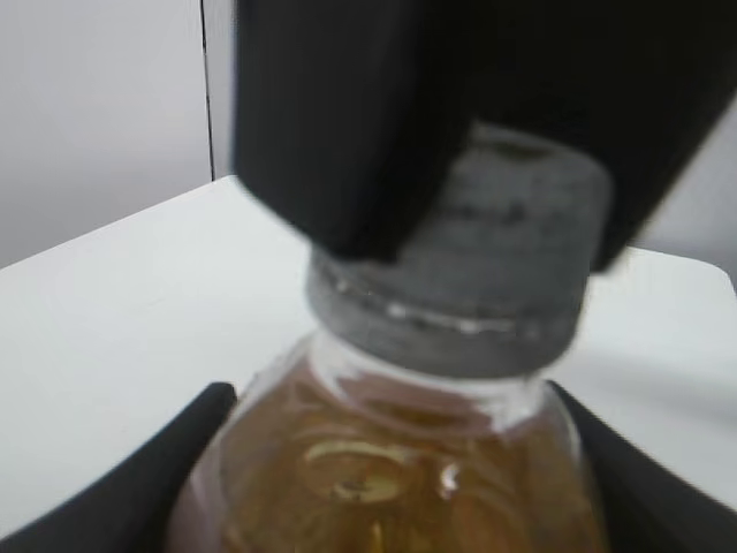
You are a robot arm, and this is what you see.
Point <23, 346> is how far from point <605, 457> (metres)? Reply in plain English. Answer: Straight line: 0.356 metres.
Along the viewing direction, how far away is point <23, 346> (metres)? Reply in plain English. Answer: It's about 0.345 metres away.
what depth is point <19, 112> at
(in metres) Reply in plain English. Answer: It's 0.529 metres away.
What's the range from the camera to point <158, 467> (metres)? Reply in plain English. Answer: Depth: 0.087 metres.
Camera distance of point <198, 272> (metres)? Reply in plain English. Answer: That's 0.456 metres.
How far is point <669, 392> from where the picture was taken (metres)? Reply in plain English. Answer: About 0.353 metres from the camera.
